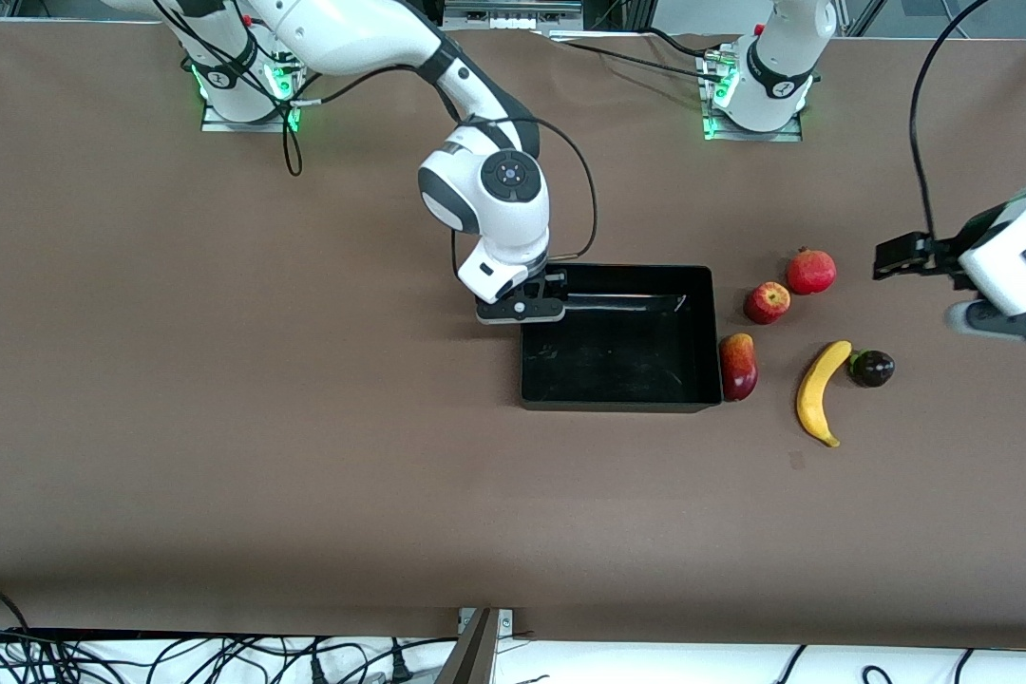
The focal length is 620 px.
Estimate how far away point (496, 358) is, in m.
1.105
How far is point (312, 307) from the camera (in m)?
1.135
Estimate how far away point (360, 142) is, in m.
1.258
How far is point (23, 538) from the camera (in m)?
1.001
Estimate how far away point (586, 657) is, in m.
0.954
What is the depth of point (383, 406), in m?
1.076
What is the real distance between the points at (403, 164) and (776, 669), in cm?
109.1
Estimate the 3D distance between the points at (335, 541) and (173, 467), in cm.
30.5
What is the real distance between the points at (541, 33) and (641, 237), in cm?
50.0
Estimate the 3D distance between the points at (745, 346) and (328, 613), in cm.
80.7
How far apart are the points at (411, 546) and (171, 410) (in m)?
0.480
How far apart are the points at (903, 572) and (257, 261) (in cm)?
122.7
